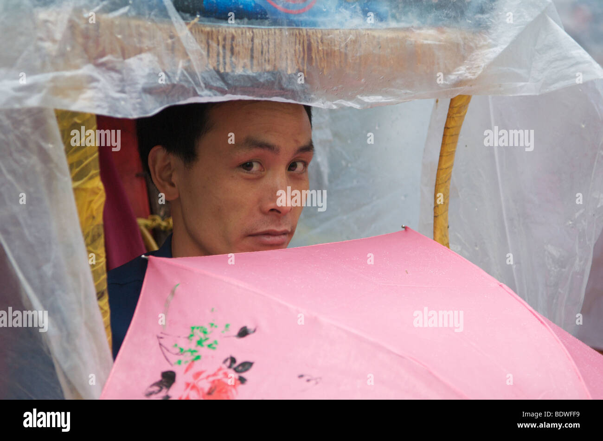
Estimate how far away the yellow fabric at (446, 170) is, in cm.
211.7
